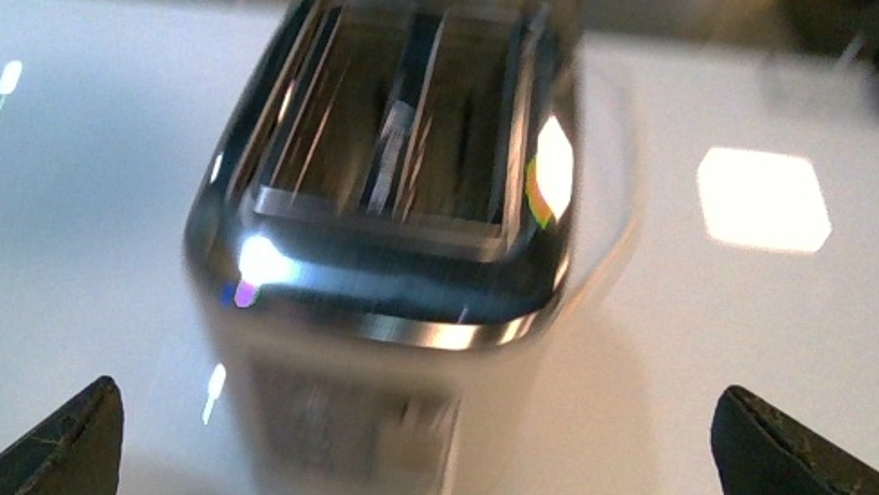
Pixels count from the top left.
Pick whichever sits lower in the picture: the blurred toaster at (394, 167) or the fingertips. The fingertips are lower in the picture.
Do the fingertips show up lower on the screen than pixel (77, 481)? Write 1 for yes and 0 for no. 0.
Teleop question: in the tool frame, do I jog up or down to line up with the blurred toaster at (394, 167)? The gripper should go down.
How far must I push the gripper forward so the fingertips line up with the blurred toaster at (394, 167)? 19.5 cm in the pointing direction.
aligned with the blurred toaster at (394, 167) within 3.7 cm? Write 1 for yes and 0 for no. 0
